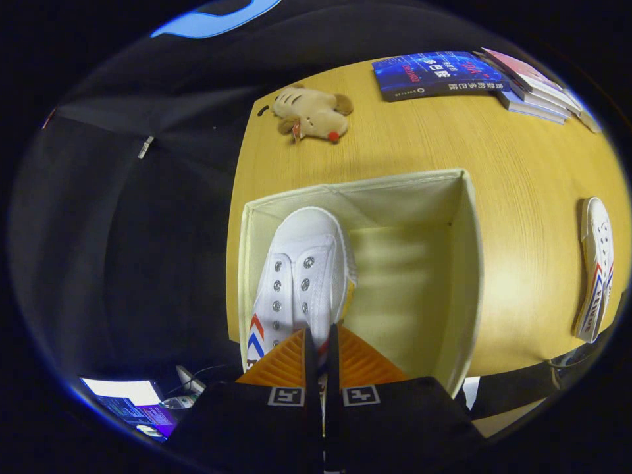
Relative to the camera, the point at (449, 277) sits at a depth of two hundred forty-two millimetres.
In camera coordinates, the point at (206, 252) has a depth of seven hundred ninety-one millimetres.
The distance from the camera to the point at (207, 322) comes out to seven hundred forty-eight millimetres.
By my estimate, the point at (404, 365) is two hundred fifty millimetres from the camera.
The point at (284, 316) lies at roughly one hundred forty-seven millimetres from the camera.
